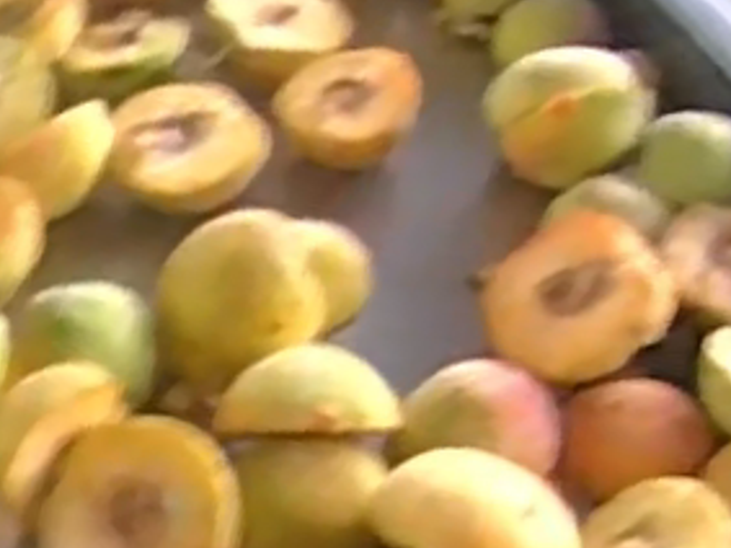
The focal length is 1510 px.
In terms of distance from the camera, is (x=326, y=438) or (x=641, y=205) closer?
(x=326, y=438)

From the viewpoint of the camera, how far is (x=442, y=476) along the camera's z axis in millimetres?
472

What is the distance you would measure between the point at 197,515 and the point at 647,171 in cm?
24.6

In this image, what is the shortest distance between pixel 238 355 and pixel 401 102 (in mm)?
160

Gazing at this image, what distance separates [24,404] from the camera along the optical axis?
49.4cm

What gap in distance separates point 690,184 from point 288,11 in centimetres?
21.5

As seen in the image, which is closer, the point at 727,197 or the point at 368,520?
the point at 368,520

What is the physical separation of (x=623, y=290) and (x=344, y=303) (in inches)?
4.19

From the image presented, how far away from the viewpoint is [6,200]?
576mm

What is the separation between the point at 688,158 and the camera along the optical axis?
2.008 feet

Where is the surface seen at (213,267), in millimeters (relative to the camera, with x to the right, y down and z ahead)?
(-57, -2, 560)

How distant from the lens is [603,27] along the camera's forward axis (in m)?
0.71

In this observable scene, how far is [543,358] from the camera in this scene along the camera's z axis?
0.57 m

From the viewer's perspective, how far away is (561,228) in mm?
585

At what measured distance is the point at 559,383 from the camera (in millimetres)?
566

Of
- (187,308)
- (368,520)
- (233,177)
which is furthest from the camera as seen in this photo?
(233,177)

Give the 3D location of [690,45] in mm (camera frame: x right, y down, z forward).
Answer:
(142, -100, 668)

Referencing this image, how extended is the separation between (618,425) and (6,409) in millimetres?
216

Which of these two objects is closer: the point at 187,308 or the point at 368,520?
the point at 368,520

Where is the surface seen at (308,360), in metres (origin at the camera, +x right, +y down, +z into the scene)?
(-0.020, 0.030, 0.520)

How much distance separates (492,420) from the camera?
0.53m

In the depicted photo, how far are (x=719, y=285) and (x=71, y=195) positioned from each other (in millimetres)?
256

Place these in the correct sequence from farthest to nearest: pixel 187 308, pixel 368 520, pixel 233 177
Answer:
1. pixel 233 177
2. pixel 187 308
3. pixel 368 520
